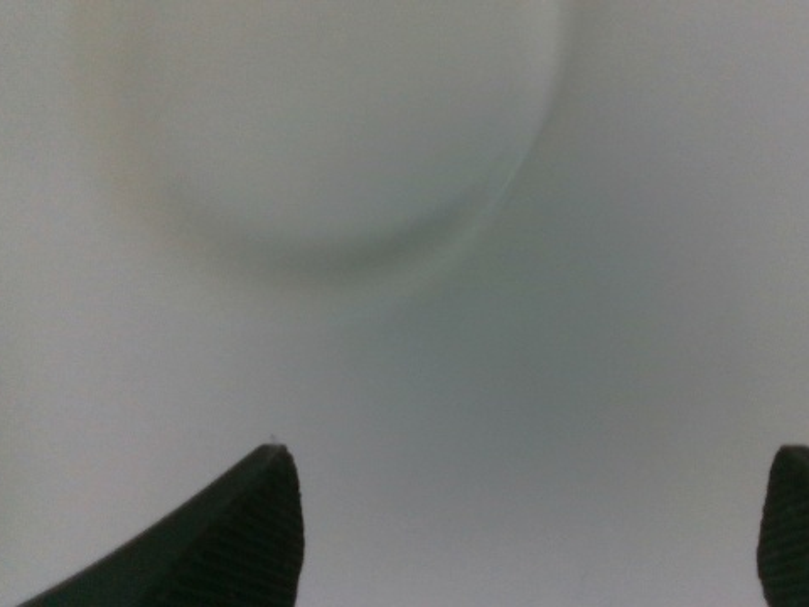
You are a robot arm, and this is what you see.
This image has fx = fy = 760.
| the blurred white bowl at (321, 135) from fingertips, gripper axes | 0.070 meters to the left, 0.033 meters up, 0.192 meters forward |
